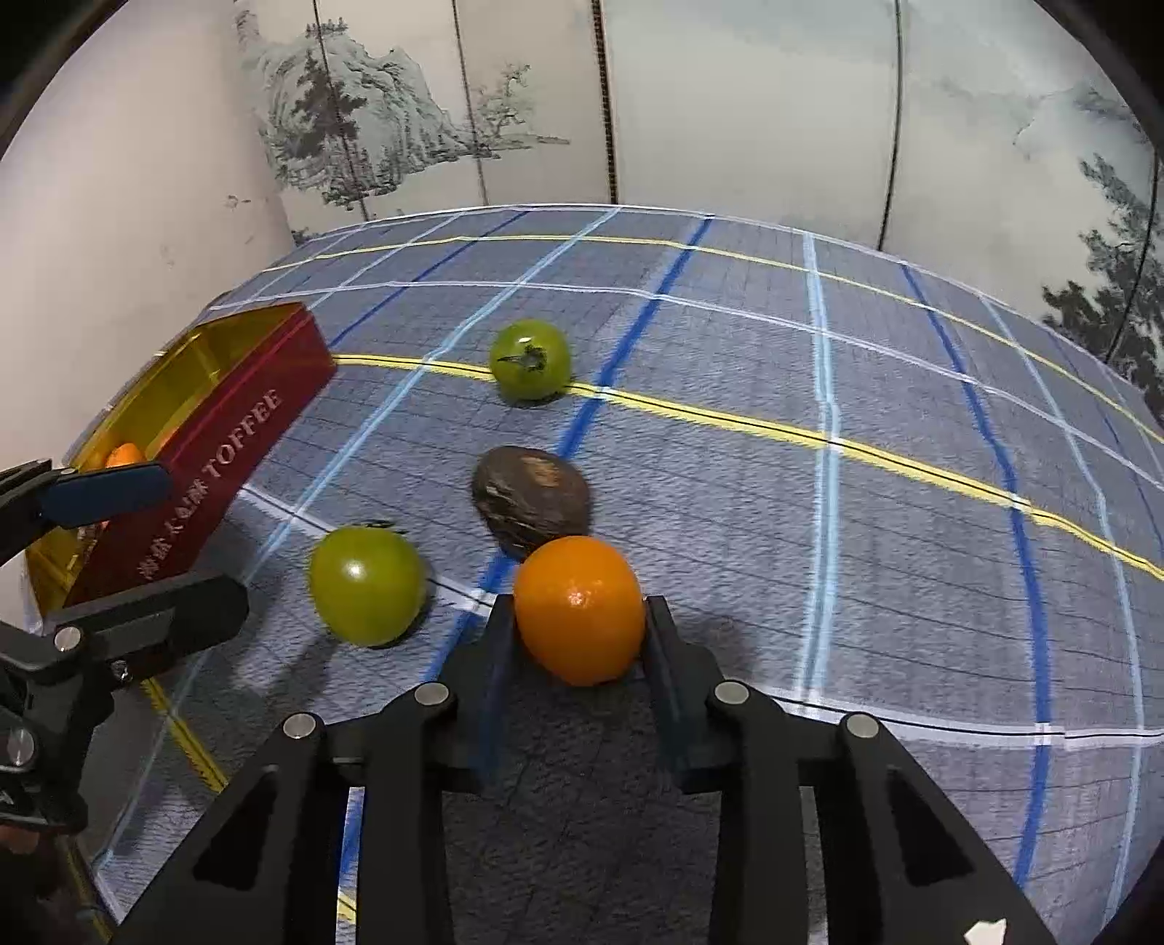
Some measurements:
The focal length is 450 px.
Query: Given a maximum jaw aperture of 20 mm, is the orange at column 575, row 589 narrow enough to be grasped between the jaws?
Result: no
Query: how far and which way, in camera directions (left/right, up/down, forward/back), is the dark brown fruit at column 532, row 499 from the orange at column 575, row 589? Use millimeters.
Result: left by 13, up by 21, forward by 27
